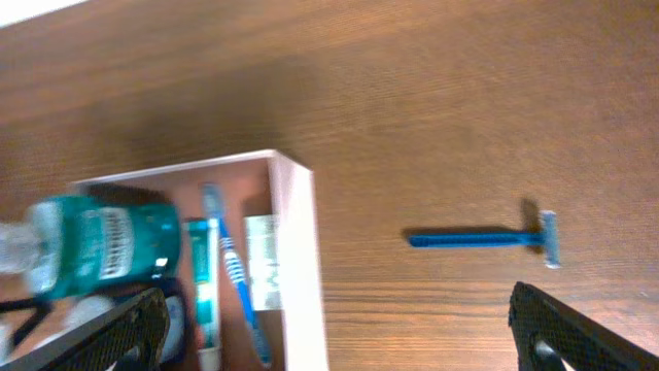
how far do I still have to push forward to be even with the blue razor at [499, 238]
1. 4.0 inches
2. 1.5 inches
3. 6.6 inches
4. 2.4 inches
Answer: 3
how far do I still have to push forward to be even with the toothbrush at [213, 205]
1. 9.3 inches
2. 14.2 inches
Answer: 1
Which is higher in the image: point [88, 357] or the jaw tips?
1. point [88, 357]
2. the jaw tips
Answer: 2
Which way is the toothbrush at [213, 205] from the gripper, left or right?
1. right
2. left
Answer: 2
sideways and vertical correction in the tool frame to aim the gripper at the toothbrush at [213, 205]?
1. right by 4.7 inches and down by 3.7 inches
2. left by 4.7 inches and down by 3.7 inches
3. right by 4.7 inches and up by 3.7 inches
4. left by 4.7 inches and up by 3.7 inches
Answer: 2
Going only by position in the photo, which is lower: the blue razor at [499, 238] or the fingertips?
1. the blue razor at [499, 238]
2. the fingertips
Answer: 2
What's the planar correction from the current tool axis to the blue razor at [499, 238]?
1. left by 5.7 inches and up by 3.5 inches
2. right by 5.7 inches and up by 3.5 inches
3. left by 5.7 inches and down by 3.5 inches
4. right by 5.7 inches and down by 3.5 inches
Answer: 4
